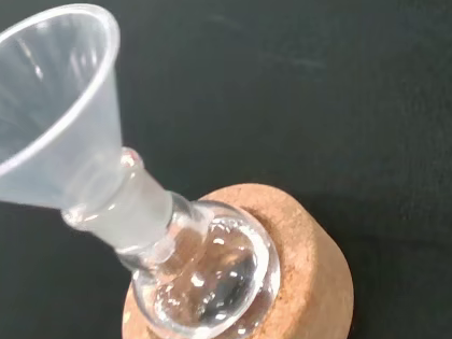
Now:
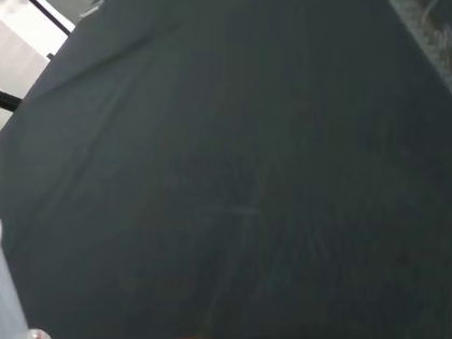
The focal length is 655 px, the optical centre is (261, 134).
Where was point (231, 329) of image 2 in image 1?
[290, 180]
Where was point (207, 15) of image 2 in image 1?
out of view
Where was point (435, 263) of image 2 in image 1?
out of view
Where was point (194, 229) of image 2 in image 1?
[245, 74]
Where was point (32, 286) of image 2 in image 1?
hidden
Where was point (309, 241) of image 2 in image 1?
[385, 102]
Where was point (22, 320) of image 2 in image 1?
[118, 134]
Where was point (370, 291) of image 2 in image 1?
out of view
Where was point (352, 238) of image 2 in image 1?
[438, 104]
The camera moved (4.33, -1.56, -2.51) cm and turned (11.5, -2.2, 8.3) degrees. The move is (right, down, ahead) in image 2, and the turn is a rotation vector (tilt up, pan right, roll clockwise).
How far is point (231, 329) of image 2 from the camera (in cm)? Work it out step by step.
In image 1: (290, 180)
Lens distortion: small
With the camera's turn undone = (290, 180) rotated by (-11.5, 2.2, -8.3) degrees = (333, 309)
Shift in x = 333 - 231 = 102 px
Pixels from centre = 333 - 261 = 72 px
Depth = (focal length * move right - pixels from centre * move ahead) / shift = (655 * 4.33 - 72 * (-2.51)) / 102 = (2836.15 - (-180.72)) / 102 = 3016.87 / 102 = 29.6 cm
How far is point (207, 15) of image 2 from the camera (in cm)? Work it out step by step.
In image 1: out of view, so can't triangulate
Depth: about 59.3 cm
